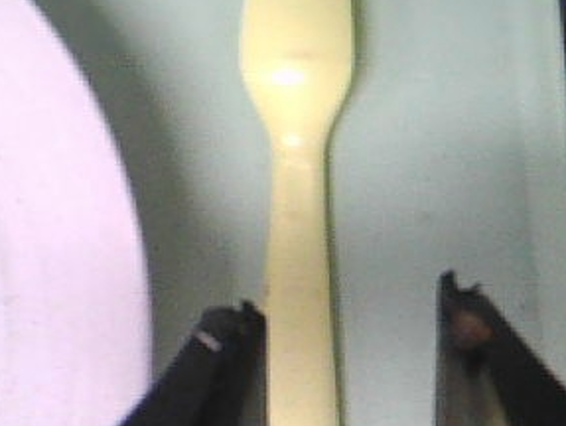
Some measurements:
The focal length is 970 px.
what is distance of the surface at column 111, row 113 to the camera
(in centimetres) 22.3 cm
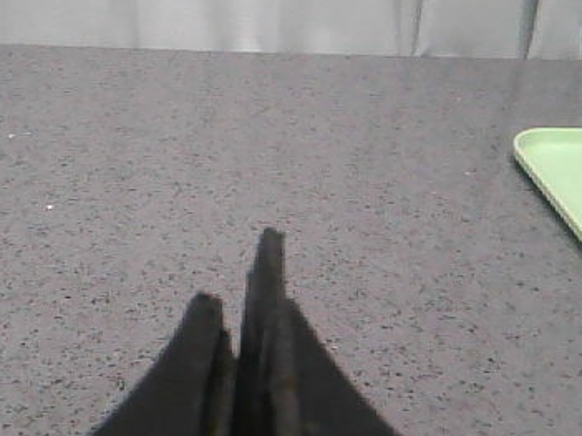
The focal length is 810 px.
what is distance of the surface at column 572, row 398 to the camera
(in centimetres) 39.1 cm
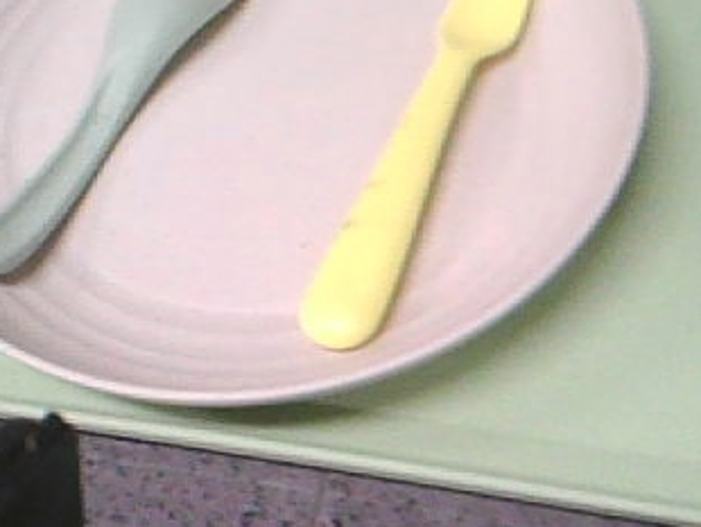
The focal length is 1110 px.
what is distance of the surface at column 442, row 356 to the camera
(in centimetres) 29.7 cm
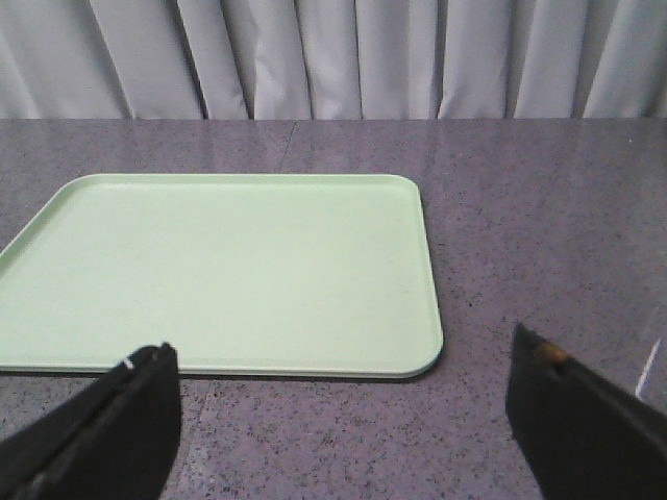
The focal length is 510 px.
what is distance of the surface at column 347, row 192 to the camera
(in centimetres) 54.4 cm
